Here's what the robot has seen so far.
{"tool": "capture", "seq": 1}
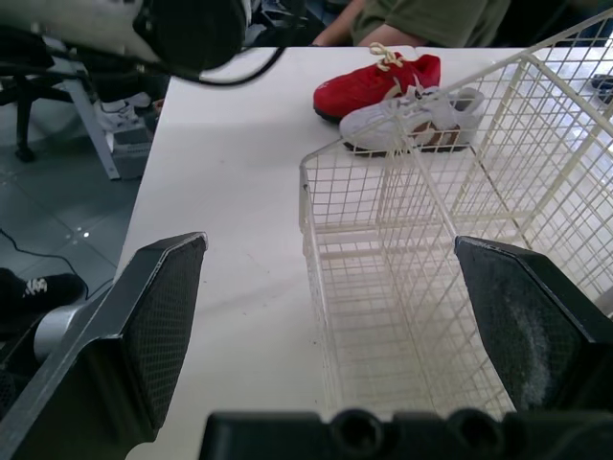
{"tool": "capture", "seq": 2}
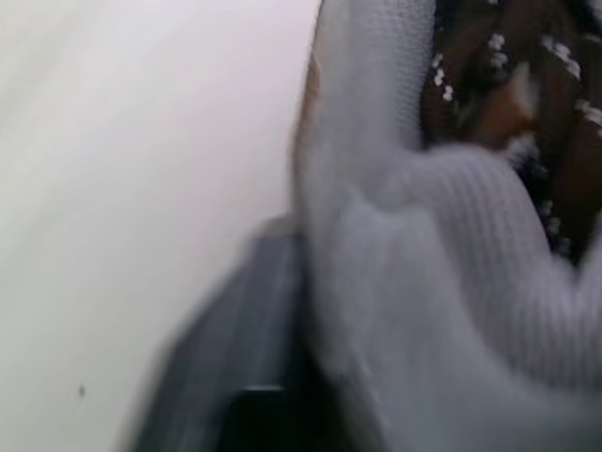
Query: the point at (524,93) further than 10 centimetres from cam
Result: no
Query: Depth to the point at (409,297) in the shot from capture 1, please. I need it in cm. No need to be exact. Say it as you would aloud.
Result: thirty-one centimetres
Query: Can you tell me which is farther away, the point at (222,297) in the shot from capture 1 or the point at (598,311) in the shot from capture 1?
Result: the point at (222,297) in the shot from capture 1
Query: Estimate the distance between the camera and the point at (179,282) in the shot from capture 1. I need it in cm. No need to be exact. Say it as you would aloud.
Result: eight centimetres
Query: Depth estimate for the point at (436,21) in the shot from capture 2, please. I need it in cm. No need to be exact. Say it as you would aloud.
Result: eight centimetres
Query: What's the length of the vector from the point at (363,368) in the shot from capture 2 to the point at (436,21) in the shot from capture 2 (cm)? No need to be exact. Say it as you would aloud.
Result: four centimetres
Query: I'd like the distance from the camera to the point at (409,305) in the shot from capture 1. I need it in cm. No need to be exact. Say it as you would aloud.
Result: thirty centimetres
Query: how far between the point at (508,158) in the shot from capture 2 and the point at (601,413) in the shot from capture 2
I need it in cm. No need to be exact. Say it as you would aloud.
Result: three centimetres
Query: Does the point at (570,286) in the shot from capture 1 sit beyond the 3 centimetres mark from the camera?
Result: yes
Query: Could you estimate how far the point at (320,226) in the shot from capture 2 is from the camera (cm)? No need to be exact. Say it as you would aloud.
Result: seven centimetres
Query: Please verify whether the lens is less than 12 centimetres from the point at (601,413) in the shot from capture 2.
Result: yes
